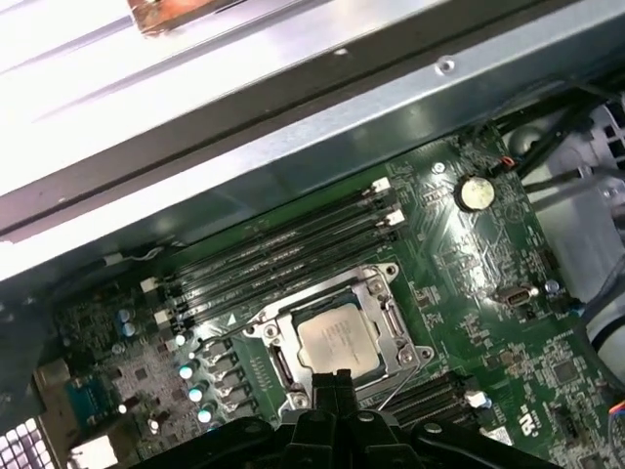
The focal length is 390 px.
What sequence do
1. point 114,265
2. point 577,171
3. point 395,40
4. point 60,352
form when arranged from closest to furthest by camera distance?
1. point 395,40
2. point 114,265
3. point 60,352
4. point 577,171

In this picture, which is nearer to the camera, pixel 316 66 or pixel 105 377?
pixel 316 66

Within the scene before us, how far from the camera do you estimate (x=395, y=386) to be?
0.24 metres

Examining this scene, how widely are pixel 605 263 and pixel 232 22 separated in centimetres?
29.8

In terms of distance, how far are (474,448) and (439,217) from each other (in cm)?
16.0

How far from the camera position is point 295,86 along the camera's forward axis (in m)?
0.09

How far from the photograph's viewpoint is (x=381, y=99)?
91 millimetres

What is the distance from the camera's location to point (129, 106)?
270 millimetres

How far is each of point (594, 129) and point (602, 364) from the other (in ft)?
0.48

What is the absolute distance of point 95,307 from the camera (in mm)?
242

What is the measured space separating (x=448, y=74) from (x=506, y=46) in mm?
15

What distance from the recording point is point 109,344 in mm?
242

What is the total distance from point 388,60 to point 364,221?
0.15 m

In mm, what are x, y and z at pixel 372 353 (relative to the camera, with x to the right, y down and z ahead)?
(37, 68, 230)

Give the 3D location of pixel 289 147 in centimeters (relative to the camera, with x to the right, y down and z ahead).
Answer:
(-0.5, -2.2, 9.1)

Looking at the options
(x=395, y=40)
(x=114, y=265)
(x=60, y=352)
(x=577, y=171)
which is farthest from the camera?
(x=577, y=171)

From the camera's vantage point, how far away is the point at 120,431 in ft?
0.74

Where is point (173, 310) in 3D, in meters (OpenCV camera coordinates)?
(-0.081, 0.042, 0.228)

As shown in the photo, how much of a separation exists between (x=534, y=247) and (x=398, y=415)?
0.13 m

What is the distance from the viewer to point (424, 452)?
0.10 metres

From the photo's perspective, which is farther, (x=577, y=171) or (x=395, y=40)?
(x=577, y=171)

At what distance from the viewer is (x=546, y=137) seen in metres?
0.24

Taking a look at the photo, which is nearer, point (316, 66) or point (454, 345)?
point (316, 66)
